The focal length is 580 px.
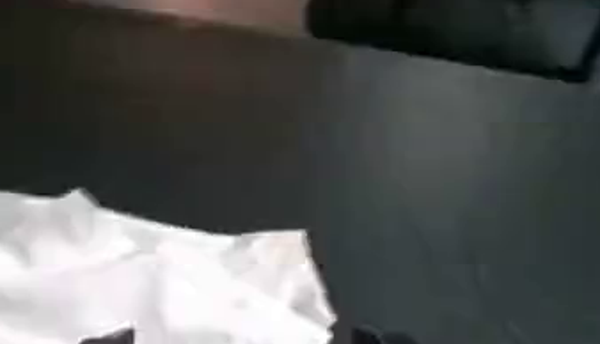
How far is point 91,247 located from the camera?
0.997 ft

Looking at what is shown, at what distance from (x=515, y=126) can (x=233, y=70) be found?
24.8cm

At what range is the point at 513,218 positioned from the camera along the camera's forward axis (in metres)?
0.412

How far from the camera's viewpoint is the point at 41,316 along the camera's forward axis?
0.260 m

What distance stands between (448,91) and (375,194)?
0.182 metres

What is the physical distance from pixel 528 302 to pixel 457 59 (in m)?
1.355

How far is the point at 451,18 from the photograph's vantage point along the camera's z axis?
1634 millimetres

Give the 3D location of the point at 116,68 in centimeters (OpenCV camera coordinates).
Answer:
(-16.9, -9.5, 51.7)

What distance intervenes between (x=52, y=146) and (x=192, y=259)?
169mm

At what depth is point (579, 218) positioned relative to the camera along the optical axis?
42.2 centimetres

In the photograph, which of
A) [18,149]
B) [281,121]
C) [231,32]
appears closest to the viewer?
[18,149]

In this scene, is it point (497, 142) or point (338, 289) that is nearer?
point (338, 289)

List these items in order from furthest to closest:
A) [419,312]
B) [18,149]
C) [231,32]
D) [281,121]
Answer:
[231,32] → [281,121] → [18,149] → [419,312]

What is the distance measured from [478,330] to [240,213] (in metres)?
0.156

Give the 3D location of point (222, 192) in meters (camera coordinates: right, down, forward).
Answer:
(-0.054, 0.014, 0.393)

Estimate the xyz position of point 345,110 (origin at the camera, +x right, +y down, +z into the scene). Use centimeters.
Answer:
(3.6, -5.1, 50.1)

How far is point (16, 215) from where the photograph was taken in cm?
31.3

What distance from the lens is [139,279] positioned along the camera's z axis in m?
0.285

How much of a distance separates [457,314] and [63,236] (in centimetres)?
22.3

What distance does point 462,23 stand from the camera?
163.4cm

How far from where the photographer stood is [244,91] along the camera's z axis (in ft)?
1.663

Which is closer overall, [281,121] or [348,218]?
[348,218]
